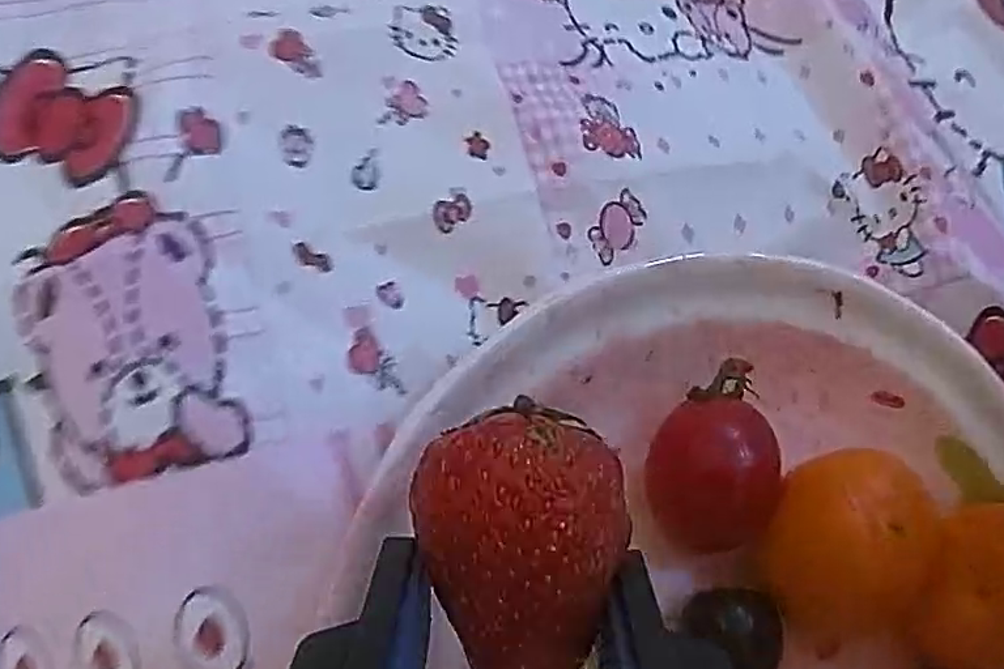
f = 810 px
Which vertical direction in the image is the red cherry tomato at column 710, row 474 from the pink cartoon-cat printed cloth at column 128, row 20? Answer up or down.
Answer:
down
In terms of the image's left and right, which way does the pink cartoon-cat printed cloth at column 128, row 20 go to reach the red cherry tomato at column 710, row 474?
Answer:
right
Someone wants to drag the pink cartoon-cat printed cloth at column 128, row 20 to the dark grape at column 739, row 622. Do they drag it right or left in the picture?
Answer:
right
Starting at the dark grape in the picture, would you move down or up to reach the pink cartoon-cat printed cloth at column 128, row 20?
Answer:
up
